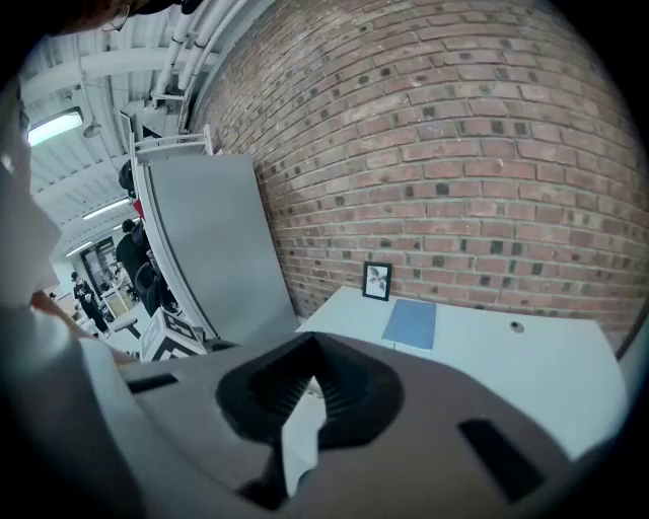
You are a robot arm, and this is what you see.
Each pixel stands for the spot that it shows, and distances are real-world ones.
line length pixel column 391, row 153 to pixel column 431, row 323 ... 22.1 in
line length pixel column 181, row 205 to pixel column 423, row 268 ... 38.2 in
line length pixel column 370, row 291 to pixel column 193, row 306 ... 30.2 in
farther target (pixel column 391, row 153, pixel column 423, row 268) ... pixel column 423, row 268
